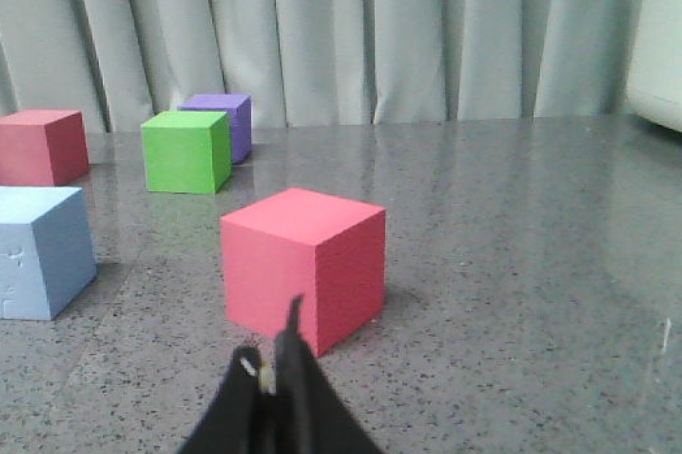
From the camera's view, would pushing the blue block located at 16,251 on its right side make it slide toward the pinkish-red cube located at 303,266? no
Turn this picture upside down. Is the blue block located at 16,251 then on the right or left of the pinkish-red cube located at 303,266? right
